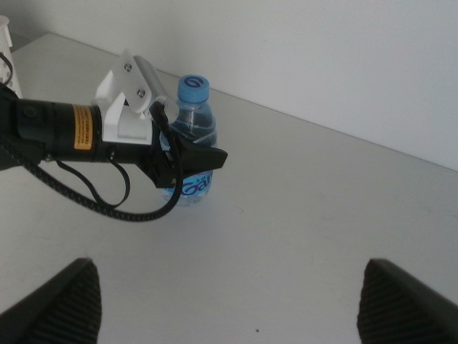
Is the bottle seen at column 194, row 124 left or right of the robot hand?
It's left for the bottle seen at column 194, row 124.
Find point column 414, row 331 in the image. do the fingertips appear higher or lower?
The fingertips are higher in the image.
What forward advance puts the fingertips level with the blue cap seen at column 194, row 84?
Roughly 35.9 cm ahead of the tips.
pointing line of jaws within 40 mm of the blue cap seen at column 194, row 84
yes
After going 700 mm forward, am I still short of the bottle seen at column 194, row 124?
no
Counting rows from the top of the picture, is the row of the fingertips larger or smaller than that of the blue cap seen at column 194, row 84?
The row number is larger for the fingertips.
